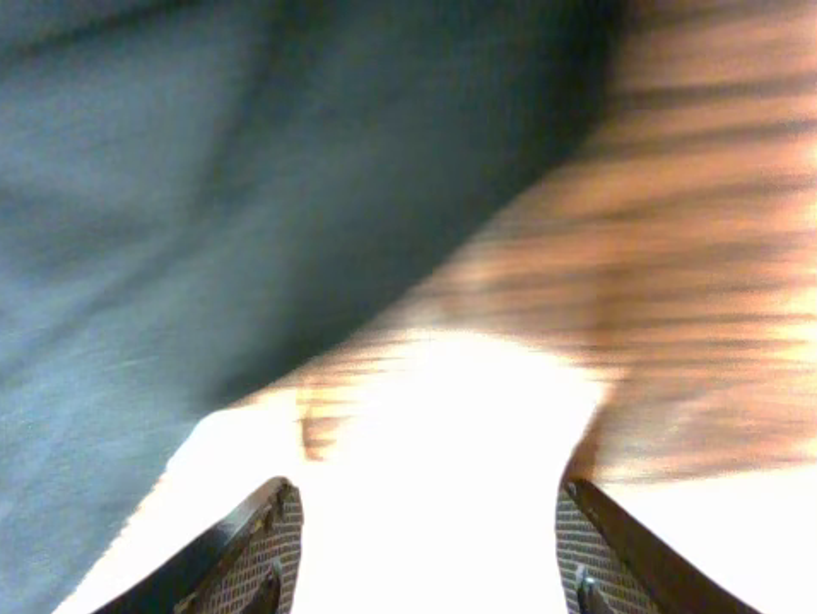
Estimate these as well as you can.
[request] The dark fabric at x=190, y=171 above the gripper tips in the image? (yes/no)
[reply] Yes.
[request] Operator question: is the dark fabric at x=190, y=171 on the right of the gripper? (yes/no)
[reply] no
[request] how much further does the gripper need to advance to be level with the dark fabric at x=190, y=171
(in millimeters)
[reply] Approximately 10 mm.
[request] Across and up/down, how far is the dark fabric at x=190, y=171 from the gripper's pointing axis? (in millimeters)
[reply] 35 mm left and 55 mm up.
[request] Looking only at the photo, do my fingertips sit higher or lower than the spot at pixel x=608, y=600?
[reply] Higher.
